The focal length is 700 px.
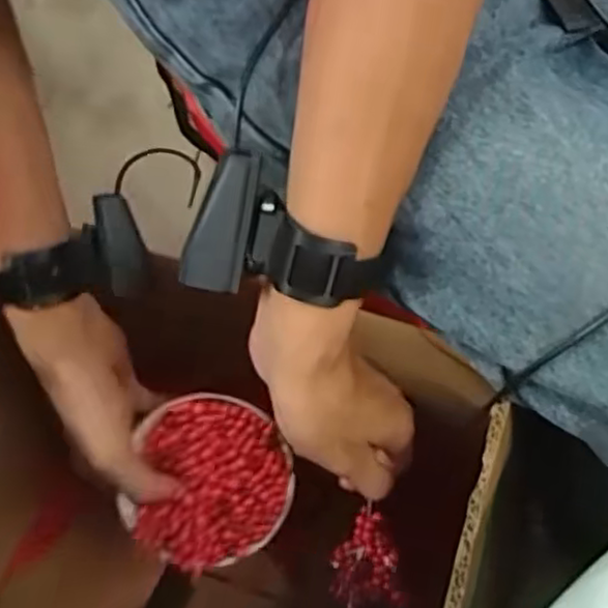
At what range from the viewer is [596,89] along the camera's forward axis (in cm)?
36.1

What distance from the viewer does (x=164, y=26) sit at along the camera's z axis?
0.38 meters

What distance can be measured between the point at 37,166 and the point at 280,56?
0.18 meters

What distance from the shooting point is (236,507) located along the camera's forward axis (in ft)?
1.57

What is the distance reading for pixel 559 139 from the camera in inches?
12.31

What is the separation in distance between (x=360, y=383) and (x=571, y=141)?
16.6cm

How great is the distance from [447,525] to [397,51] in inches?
19.30

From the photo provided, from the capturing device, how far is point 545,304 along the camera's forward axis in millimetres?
317

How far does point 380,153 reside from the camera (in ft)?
1.02

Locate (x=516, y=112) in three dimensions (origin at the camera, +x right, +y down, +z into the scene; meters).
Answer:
(0.101, -0.091, 0.314)

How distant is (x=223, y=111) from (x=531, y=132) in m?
0.17

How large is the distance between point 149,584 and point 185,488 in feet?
0.78

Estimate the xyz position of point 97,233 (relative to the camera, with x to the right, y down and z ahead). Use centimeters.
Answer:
(-12.6, -4.8, 47.2)

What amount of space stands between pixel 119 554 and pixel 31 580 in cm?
8.5

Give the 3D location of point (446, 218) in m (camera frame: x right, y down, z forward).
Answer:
(0.071, -0.043, 0.331)

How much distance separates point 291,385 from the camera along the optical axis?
0.36 m

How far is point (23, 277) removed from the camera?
0.45 m

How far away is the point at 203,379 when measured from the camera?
894mm
